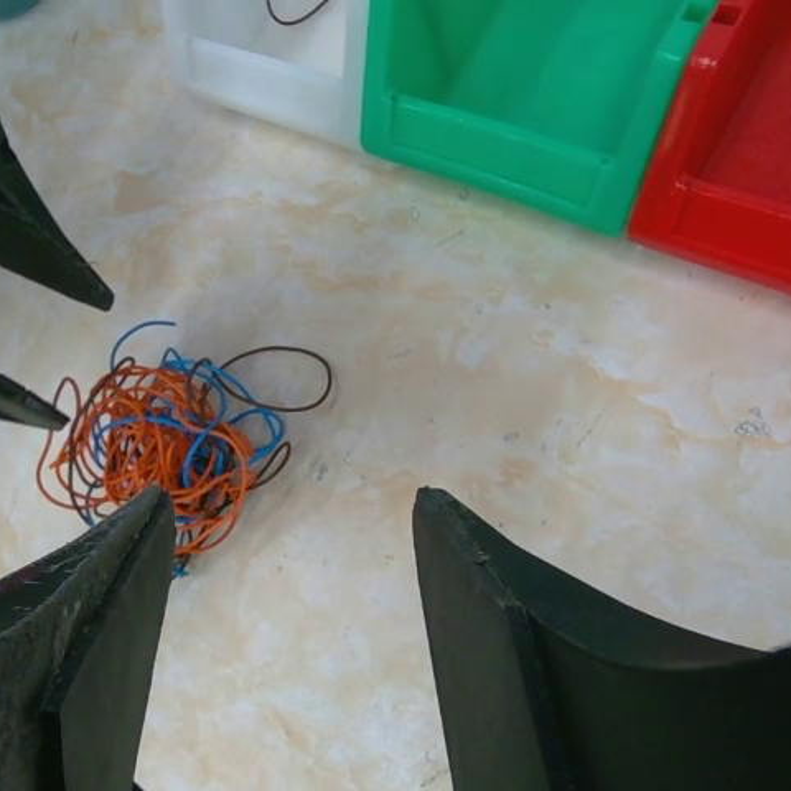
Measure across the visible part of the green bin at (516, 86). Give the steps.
Physical size ≈ 12.1 cm
Opposite edges: (363, 117), (663, 117)
Size in the image = 663 − 363 = 300 px
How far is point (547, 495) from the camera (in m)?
0.285
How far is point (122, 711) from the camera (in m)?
0.107
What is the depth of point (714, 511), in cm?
26.2
